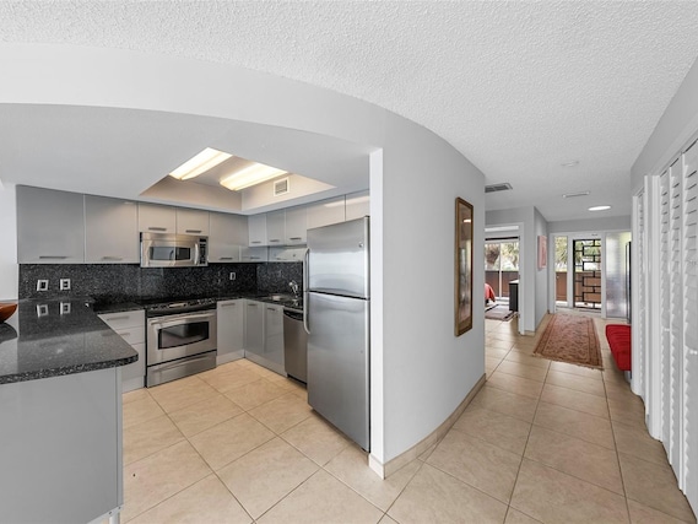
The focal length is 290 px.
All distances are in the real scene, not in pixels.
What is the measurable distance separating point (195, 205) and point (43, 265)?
1.61 m

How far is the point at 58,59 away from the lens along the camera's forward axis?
120 cm

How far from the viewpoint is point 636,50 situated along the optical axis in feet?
4.72

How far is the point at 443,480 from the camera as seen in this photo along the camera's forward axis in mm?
1853

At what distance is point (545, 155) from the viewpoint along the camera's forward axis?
9.25 ft

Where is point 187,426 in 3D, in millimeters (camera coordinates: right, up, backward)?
(-1356, -1372, -2344)

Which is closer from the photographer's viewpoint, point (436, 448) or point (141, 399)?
point (436, 448)

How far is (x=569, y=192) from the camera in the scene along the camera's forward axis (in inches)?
171

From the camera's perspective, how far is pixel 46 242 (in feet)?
8.88

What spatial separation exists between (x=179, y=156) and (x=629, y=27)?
2438 mm

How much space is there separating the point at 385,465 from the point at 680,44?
2.68 metres

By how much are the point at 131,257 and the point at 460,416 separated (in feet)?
12.6

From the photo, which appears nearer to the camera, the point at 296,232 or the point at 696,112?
the point at 696,112

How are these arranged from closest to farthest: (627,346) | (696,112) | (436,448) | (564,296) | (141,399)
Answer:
1. (696,112)
2. (436,448)
3. (141,399)
4. (627,346)
5. (564,296)

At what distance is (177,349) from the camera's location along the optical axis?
325 cm

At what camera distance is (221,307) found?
3.73m

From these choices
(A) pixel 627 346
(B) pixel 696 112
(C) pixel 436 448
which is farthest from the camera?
(A) pixel 627 346

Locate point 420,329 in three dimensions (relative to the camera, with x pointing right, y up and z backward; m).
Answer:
(0.52, -0.50, -2.15)

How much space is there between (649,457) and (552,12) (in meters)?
2.83

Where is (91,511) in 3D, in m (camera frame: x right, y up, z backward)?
(-1.07, -1.03, -1.14)

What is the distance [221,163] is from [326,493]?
297 cm

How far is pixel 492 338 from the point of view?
5299 mm
